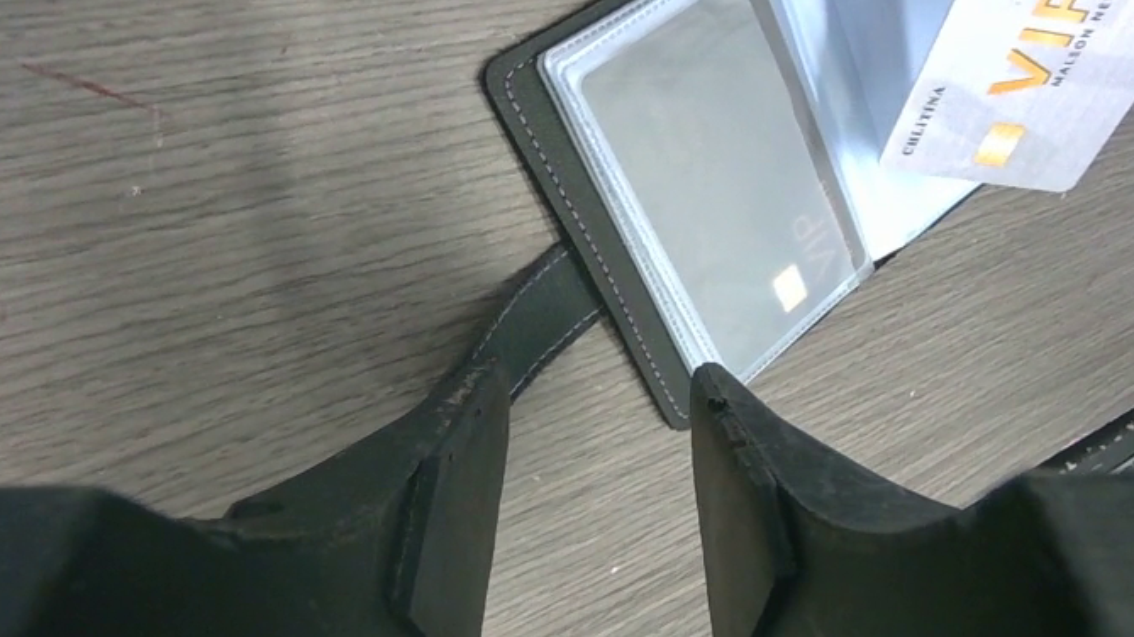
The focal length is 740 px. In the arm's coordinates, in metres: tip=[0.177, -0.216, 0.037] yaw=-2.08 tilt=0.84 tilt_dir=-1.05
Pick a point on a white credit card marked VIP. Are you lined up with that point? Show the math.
White credit card marked VIP: pixel (1075, 5)
Where the gripper would land if lowered vertically: (547, 350)
Offset right in the image ≈ 0.093 m
Offset up in the image ≈ 0.075 m
Image right, in the arm's axes = (cos(yaw), sin(yaw)) = (cos(-2.08), sin(-2.08)) = (-0.487, -0.873)
Image up, in the arm's axes = (-sin(yaw), cos(yaw)) = (0.873, -0.487)
Move = offset right · image right + offset up · image up = 0.093 · (-0.487, -0.873) + 0.075 · (0.873, -0.487) = (0.020, -0.118) m
Target = tip + move = (0.177, -0.216) + (0.020, -0.118) = (0.197, -0.334) m
Distance to move = √(0.020² + (-0.118)²) = 0.120 m
Lined up (within 0.02 m)? 0.120 ≥ 0.02, so no
